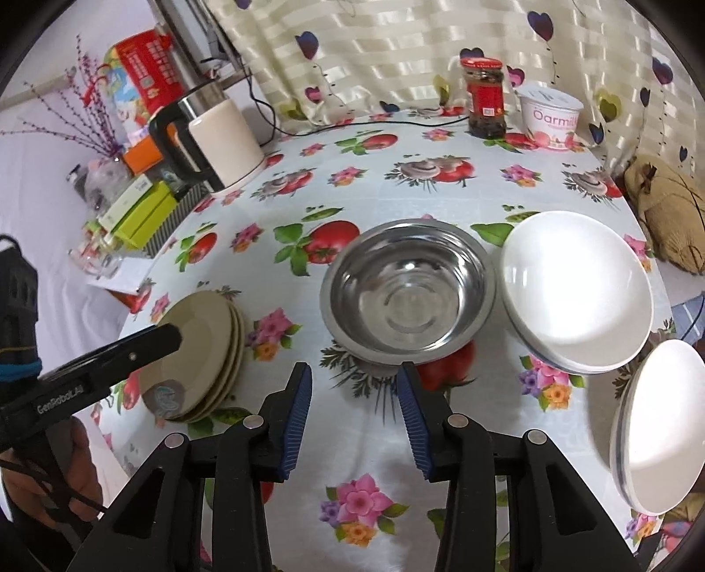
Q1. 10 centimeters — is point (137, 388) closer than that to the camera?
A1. No

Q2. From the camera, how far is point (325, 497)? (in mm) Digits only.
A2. 157

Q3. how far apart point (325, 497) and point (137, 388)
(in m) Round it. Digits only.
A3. 0.30

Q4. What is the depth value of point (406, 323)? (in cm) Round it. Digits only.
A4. 21

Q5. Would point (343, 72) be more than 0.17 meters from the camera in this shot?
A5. Yes

